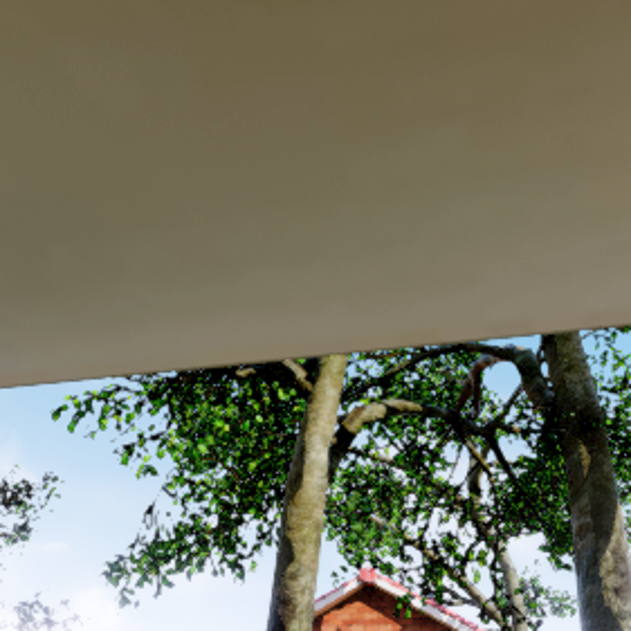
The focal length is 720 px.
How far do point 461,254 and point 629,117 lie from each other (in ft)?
2.16

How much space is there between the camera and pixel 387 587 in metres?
15.8

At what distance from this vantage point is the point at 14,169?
7.24 ft

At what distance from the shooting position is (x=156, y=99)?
1980 mm

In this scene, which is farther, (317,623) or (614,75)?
(317,623)

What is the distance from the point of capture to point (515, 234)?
2281 mm

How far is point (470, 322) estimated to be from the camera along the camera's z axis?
8.64ft

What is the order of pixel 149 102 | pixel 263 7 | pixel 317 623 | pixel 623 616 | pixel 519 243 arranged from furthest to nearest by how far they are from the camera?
pixel 317 623 → pixel 623 616 → pixel 519 243 → pixel 149 102 → pixel 263 7

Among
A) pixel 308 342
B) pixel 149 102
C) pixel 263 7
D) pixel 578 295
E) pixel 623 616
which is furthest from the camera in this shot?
pixel 623 616

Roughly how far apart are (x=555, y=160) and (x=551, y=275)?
49 centimetres

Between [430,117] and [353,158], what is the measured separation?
0.25 metres

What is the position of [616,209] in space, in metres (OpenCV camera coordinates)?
(0.92, -0.32, 2.17)

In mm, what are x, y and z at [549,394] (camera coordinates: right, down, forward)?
(4172, 1400, 12742)

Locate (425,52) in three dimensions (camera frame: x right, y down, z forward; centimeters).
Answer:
(28, -66, 182)

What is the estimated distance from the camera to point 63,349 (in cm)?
293

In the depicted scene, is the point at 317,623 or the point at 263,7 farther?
the point at 317,623

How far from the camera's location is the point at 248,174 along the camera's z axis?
85.0 inches

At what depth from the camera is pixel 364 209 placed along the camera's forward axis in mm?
2240

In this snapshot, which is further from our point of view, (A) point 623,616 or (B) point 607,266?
(A) point 623,616

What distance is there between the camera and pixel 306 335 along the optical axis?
2.76m

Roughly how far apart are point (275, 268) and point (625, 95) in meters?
1.20

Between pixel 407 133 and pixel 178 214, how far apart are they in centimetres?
78

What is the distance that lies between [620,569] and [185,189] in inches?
395
